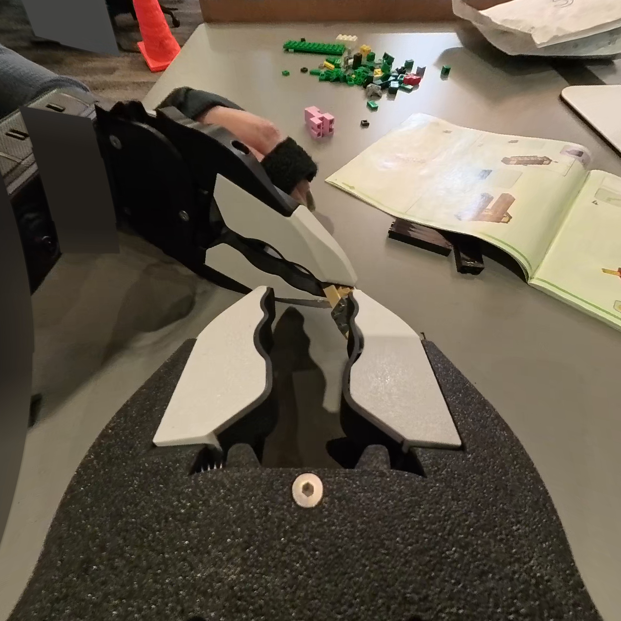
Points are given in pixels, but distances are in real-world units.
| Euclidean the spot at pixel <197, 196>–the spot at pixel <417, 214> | 175 millimeters |
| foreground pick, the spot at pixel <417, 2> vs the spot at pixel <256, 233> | the spot at pixel <256, 233> |
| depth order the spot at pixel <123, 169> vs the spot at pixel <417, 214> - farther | the spot at pixel <417, 214> |
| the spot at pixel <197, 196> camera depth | 140 millimeters |
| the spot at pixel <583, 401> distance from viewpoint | 150 millimeters |
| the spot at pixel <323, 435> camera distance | 144 millimeters |
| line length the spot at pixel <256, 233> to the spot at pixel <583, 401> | 210 millimeters |
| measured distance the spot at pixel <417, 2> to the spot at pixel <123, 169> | 647 millimeters |
